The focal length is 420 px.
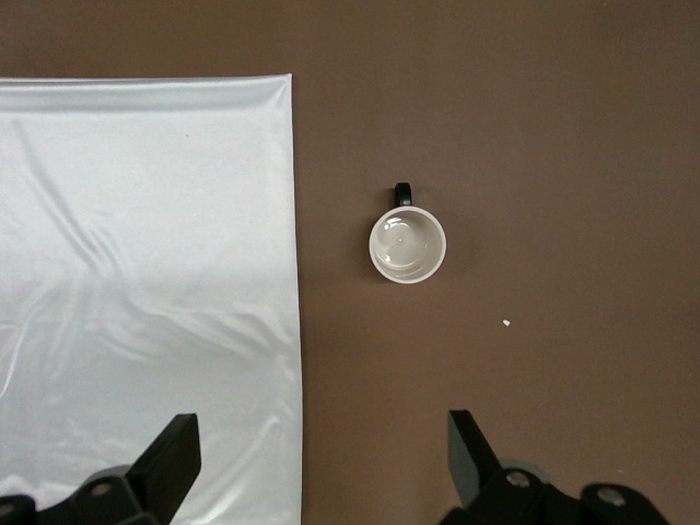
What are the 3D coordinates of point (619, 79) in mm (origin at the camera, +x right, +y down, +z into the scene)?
(368, -255, 578)

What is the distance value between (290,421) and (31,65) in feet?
2.039

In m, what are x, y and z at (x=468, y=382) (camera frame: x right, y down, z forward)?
(0.171, 0.175, 0.625)

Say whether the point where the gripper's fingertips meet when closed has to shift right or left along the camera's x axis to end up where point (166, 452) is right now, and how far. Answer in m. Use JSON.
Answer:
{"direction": "left", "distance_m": 0.044}

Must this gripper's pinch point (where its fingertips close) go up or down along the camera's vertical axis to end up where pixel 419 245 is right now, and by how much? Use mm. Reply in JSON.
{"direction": "up", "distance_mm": 86}

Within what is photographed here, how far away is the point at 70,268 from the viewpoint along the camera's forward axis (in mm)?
608

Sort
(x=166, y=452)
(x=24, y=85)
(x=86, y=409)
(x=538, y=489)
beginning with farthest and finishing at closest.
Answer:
(x=86, y=409), (x=24, y=85), (x=166, y=452), (x=538, y=489)

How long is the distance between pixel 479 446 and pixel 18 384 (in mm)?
748

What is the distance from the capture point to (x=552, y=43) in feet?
1.884

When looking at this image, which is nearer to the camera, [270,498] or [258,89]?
[258,89]

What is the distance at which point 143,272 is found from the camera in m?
0.609

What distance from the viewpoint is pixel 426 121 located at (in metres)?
0.586

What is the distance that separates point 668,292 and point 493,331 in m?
0.260

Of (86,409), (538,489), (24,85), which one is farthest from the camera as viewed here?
(86,409)

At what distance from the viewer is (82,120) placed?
23.08 inches

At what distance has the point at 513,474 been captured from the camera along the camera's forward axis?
10.6 centimetres

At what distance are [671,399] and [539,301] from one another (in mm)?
253

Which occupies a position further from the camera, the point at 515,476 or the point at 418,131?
the point at 418,131

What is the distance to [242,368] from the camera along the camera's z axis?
24.52 inches

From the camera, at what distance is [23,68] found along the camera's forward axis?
22.85 inches

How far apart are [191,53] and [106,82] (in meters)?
0.126

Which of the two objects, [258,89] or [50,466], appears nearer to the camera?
[258,89]

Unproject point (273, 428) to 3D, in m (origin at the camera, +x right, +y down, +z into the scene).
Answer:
(-0.118, 0.246, 0.632)

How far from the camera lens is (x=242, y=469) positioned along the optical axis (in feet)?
2.097

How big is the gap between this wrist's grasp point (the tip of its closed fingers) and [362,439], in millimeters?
513

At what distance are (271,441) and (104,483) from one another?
0.573 meters

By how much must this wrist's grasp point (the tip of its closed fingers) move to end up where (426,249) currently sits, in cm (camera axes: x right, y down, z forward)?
(11.3, -8.0, 43.0)
